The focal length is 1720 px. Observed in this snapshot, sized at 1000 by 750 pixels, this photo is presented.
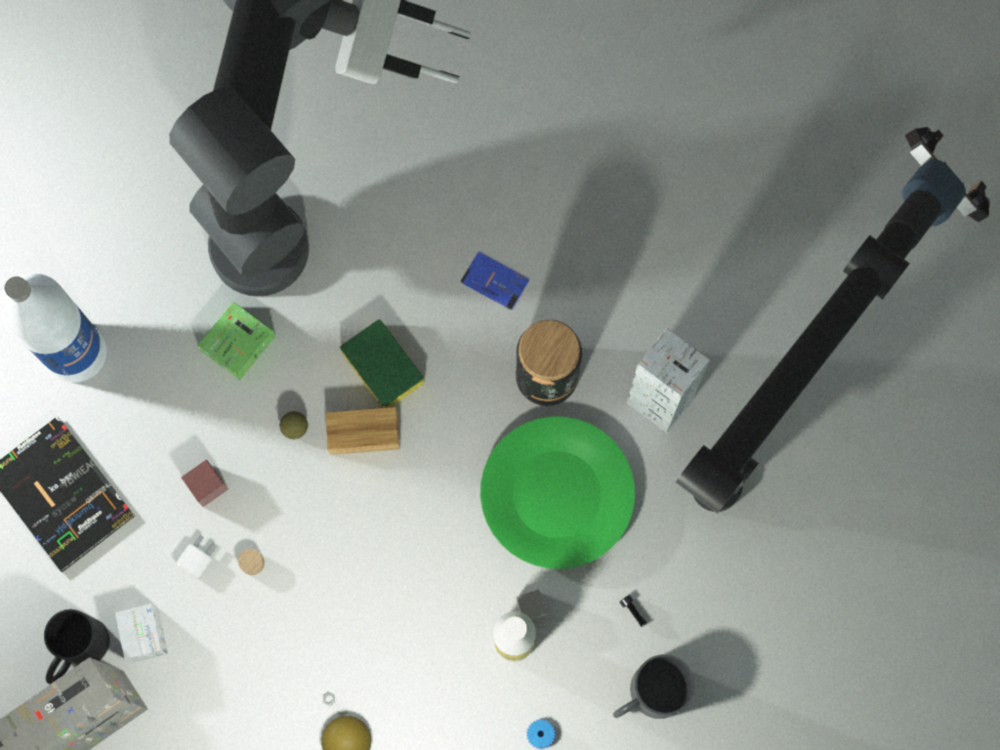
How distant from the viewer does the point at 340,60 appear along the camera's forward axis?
92.88 inches

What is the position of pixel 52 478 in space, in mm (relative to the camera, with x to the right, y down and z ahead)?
(-624, 144, 2398)

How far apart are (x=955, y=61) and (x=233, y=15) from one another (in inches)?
42.35

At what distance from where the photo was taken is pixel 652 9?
2.587 meters

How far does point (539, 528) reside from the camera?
2386 mm

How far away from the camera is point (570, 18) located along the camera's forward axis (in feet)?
8.478

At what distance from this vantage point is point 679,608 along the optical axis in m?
2.362

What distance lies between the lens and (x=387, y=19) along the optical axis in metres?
2.348

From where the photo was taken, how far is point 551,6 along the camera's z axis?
2589 mm

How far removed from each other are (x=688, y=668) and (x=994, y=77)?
1.006 m

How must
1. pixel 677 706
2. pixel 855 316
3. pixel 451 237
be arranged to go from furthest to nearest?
pixel 451 237 > pixel 677 706 > pixel 855 316

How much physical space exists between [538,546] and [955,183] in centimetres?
74.2

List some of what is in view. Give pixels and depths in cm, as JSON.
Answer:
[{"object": "box", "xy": [236, 340], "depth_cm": 242.9}, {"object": "card", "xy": [494, 280], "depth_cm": 248.0}]

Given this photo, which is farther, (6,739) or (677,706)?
(677,706)

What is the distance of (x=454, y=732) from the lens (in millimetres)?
2321

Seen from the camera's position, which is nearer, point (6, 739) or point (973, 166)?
point (6, 739)

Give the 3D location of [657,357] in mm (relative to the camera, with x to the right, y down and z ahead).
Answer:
(204, -22, 2229)

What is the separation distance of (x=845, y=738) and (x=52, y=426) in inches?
46.27
